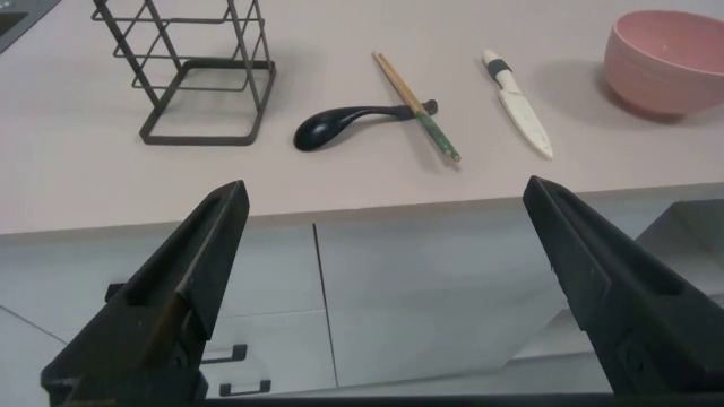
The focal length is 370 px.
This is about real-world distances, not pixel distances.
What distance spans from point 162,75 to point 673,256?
100.4 cm

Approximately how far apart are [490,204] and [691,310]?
11.19 inches

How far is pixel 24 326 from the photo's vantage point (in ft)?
1.57

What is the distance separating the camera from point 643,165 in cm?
38.4

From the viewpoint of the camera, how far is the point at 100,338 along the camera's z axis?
0.07 metres

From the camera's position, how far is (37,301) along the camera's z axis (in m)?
0.43

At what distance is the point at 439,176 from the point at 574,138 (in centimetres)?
17.3

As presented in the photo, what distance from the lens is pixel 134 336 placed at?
0.07 metres

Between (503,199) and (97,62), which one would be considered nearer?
(503,199)

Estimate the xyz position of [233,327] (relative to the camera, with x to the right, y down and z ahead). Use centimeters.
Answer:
(-19.3, 17.9, 55.4)

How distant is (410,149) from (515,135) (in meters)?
0.12

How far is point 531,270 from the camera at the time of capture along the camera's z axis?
0.51 m

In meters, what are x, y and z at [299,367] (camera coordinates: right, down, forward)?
(-0.128, 0.326, 0.752)

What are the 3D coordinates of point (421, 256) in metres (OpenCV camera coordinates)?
(0.070, 0.057, 0.439)

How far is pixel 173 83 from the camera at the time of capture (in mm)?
445

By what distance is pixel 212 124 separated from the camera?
1.322 feet

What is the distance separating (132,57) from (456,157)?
1.073 feet

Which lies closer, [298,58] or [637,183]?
[637,183]

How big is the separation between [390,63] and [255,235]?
300mm

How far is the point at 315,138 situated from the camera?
372 millimetres

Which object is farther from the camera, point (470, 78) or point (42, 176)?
point (470, 78)
